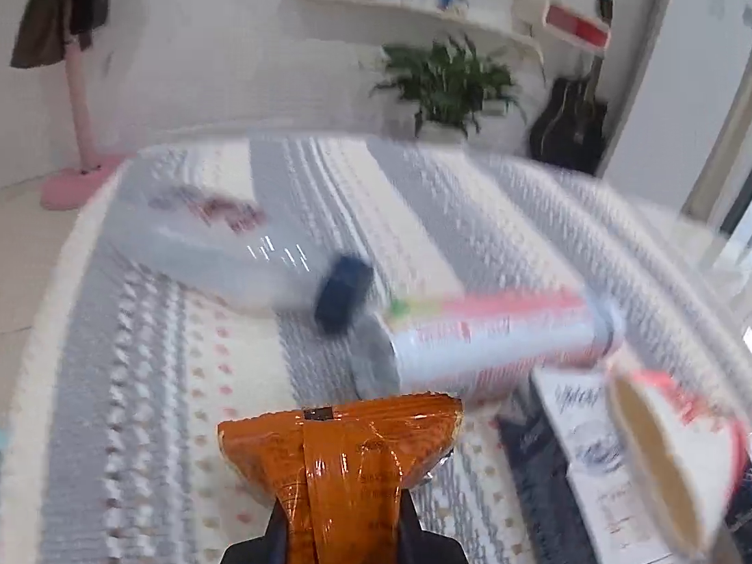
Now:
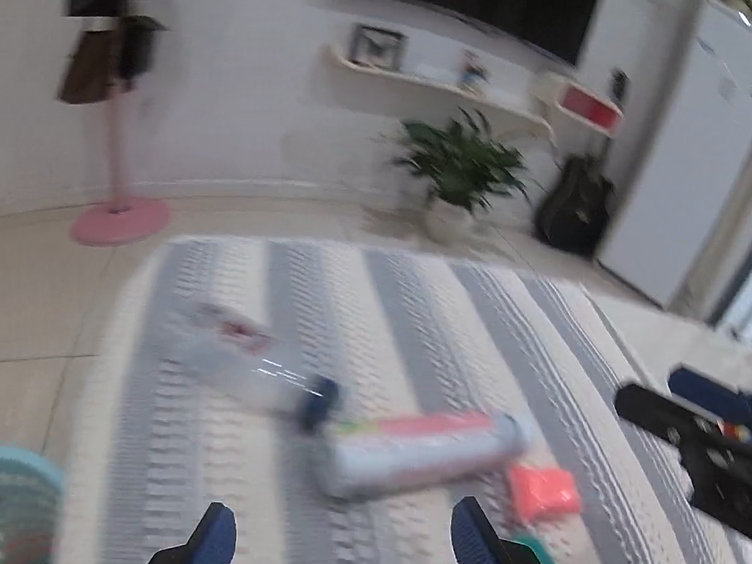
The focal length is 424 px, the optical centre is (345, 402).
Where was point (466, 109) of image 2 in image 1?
[448, 31]
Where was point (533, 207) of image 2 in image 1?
[527, 127]
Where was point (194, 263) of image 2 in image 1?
[164, 169]
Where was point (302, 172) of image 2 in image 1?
[281, 109]
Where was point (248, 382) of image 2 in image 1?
[241, 275]
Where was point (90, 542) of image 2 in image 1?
[31, 529]
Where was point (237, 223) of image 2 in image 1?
hidden
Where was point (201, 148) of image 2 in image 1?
[170, 96]
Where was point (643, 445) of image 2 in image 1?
[712, 347]
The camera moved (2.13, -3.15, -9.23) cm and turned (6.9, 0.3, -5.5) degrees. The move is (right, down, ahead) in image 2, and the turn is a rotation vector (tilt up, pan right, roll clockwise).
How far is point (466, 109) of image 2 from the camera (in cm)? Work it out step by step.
Match in image 1: (448, 31)
Lens distortion: too large to triangulate
Depth ≈ 134.5 cm
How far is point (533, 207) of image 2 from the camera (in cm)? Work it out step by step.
Match in image 1: (527, 127)
Lens distortion: too large to triangulate
Depth ≈ 175.4 cm
